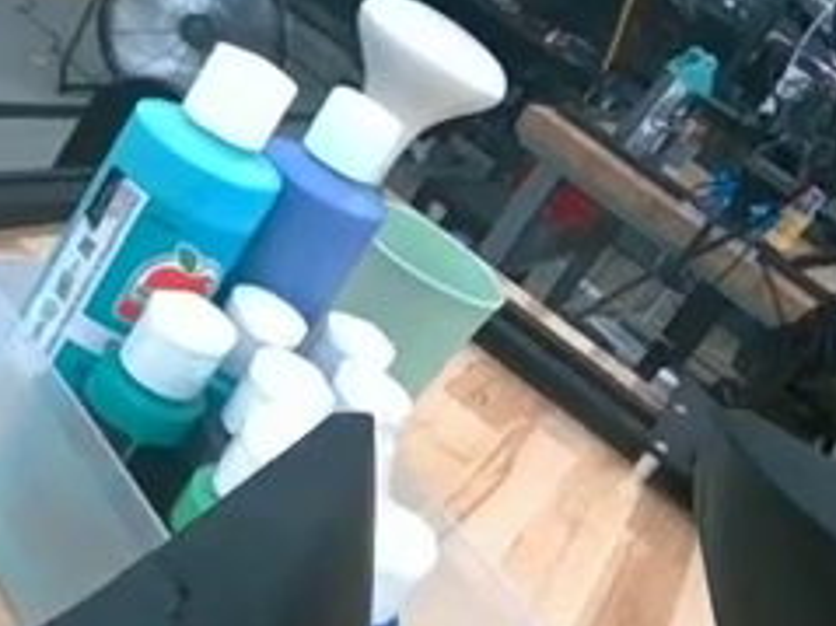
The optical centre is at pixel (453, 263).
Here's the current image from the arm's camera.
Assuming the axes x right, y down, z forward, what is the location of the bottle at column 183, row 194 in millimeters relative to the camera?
(-77, -20, 326)
